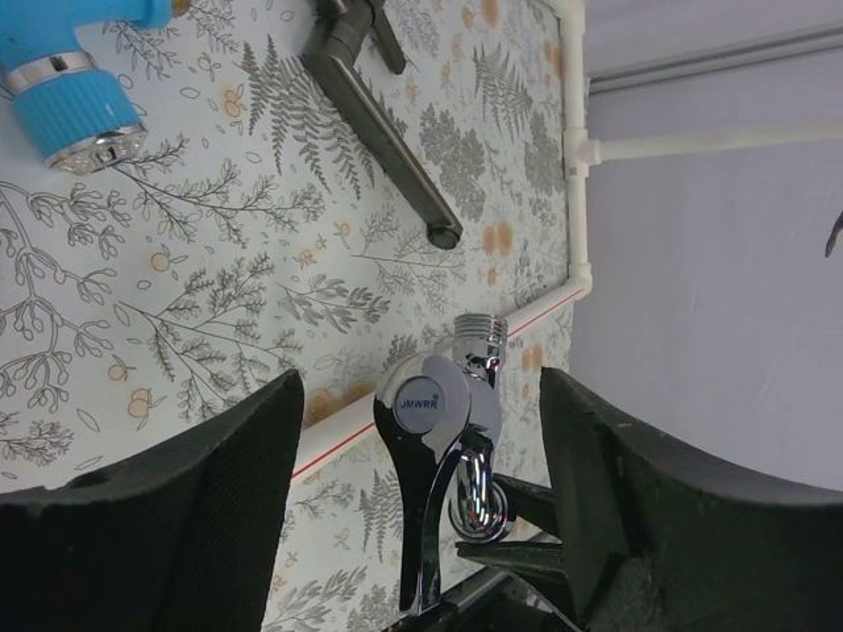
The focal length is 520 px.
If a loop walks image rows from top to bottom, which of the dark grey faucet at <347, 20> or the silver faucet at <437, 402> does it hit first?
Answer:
The dark grey faucet.
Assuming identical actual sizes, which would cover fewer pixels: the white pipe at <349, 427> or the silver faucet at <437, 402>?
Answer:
The white pipe.
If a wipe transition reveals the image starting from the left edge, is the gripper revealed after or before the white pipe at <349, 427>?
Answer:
After.
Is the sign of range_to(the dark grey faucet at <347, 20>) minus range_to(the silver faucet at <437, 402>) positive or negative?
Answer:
Positive.
